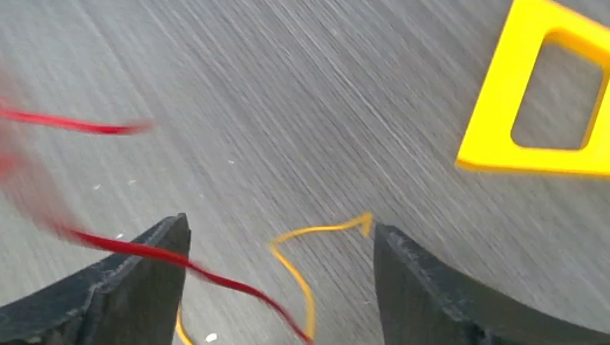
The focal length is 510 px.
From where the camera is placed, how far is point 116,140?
0.306 m

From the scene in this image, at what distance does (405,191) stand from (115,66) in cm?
19.8

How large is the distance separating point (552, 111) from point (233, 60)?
179 millimetres

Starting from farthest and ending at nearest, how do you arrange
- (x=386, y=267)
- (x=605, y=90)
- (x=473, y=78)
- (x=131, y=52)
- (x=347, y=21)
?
(x=131, y=52)
(x=347, y=21)
(x=473, y=78)
(x=605, y=90)
(x=386, y=267)

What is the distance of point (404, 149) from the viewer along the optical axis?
27.3 centimetres

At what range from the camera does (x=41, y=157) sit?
31.4cm

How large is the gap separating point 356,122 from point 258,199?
0.227 feet

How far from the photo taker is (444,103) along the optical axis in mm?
275

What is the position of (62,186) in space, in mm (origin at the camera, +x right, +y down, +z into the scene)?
(-149, 9, 306)

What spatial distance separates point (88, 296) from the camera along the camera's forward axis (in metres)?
0.086

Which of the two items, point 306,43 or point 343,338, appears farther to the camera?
point 306,43

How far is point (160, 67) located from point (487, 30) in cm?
19.3

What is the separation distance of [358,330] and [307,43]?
0.163 meters

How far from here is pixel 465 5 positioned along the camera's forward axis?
0.286m

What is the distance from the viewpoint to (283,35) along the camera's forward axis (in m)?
0.302

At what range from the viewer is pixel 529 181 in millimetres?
257

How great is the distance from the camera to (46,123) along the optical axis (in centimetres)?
31.9

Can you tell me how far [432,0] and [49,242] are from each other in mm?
266

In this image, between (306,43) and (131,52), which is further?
(131,52)

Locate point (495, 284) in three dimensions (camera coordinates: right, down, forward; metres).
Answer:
(0.093, 0.055, 0.249)

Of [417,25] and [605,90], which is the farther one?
[417,25]

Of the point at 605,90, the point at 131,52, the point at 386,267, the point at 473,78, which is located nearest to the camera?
the point at 386,267

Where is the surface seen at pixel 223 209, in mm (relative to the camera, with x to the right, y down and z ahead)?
(-46, 21, 283)
